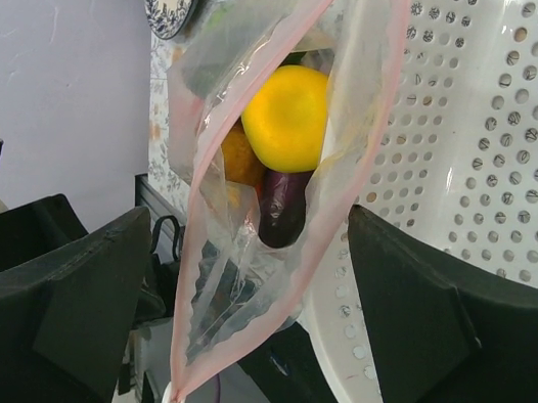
Distance-wise, which is closer to the fingertips: the yellow lemon near x=285, y=117 or the basket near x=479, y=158?
a: the basket b: the yellow lemon
b
How far left/right must the TCP travel to sit in line with the purple eggplant?
a: 2.5 centimeters to the left b: 2.5 centimeters to the right
b
How far forward must the end effector still travel before its fingertips draw level with the purple eggplant?
a: 19.6 centimeters b: 9.7 centimeters c: 39.6 centimeters
b
